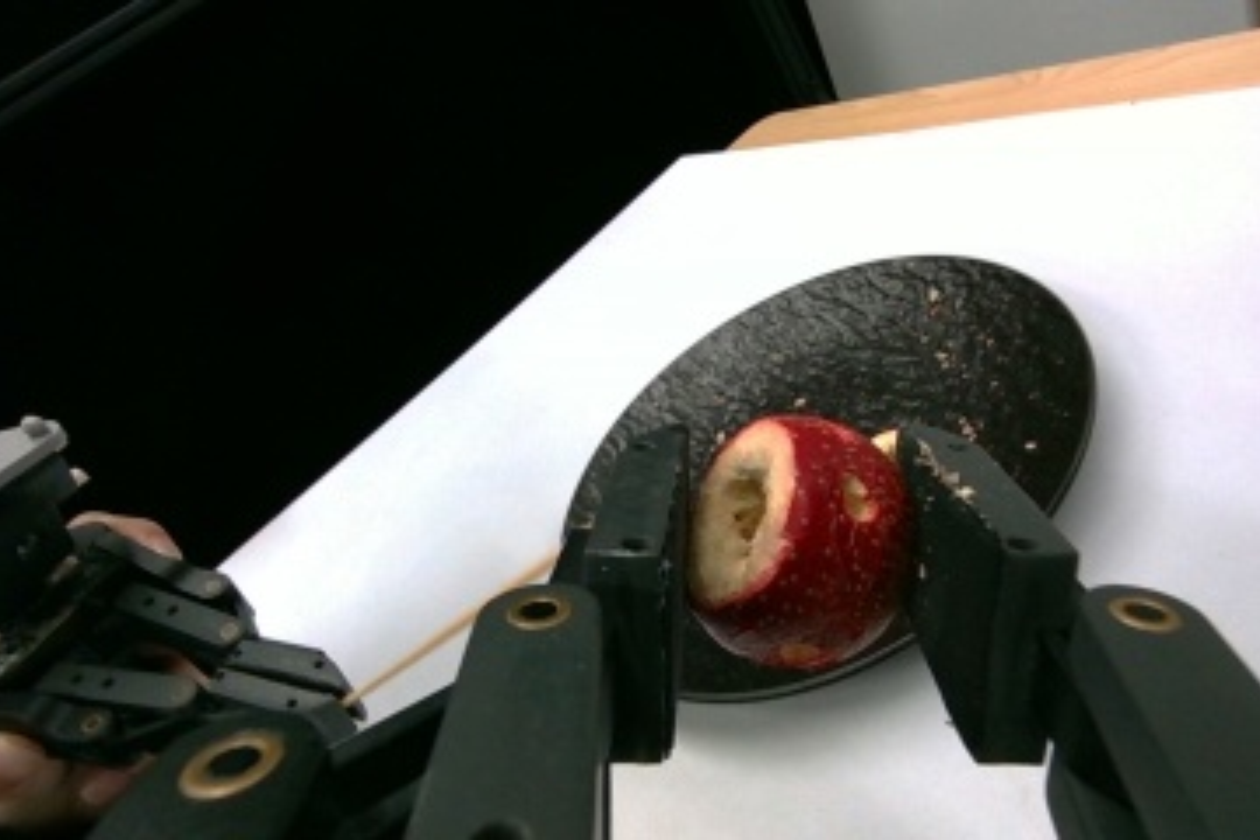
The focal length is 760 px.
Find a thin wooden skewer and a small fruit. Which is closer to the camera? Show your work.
Thin wooden skewer: pixel (435, 638), depth ≈ 35.7 cm
Small fruit: pixel (803, 530), depth ≈ 8.1 cm
Compare the depths: 8.1 < 35.7
Closer: small fruit
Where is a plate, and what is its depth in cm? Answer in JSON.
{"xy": [932, 341], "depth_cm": 29.5}
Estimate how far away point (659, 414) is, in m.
0.353
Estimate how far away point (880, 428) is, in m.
0.282
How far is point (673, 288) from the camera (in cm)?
49.3
